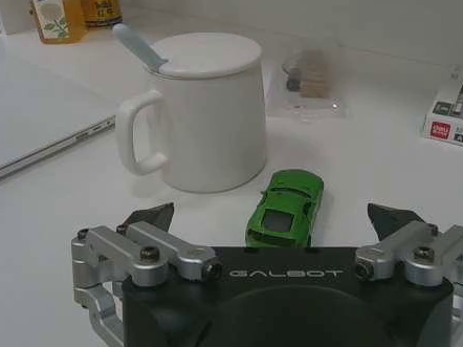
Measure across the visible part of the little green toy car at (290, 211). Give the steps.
Physical size ≈ 3.7 cm
Endpoints: (257, 203), (314, 218)
Size in the image = √((314 - 257)² + (218 - 203)²) = 59 px
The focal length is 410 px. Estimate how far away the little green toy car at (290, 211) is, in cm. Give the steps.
Distance from the camera = focal length · physical size / size in the image = 410 · 3.7 / 59 = 25.7 cm
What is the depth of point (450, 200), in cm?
28.9
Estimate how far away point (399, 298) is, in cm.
11.4
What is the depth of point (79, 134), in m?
0.361
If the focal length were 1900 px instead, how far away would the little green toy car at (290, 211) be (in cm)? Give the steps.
Distance from the camera = focal length · physical size / size in the image = 1900 · 3.7 / 59 = 119.2 cm
